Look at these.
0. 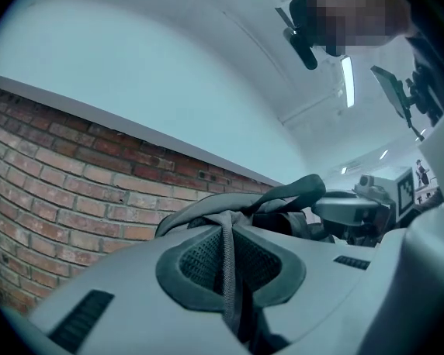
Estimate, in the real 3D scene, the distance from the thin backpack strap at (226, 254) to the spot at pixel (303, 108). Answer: 8 feet or so.
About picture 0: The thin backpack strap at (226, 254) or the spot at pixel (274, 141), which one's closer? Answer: The thin backpack strap at (226, 254) sits closer.
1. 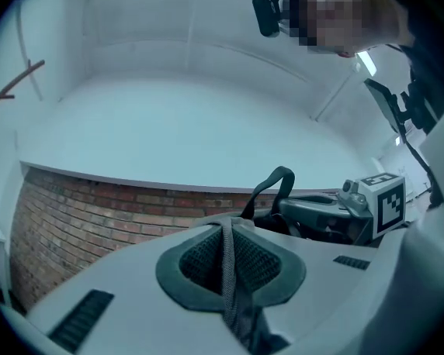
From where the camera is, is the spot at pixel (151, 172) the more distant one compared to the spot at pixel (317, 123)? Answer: No.
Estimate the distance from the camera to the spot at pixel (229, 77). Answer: Maybe 5 feet.
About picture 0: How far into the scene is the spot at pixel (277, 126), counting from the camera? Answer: That's 6 feet.
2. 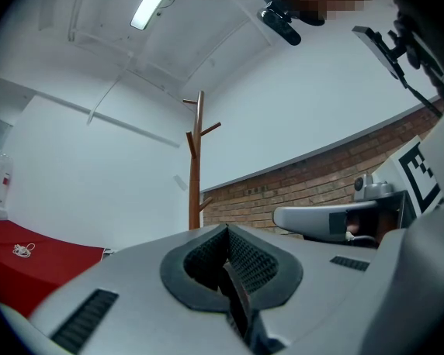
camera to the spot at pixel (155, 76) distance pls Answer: Roughly 5 feet.
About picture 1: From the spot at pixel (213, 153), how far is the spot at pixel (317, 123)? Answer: Best guess: 7 feet.
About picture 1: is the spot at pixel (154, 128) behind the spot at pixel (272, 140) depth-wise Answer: No.
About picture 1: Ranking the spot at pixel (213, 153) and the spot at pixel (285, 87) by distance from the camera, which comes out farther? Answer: My answer is the spot at pixel (285, 87).
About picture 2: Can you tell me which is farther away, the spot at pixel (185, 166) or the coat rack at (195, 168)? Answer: The spot at pixel (185, 166) is further.
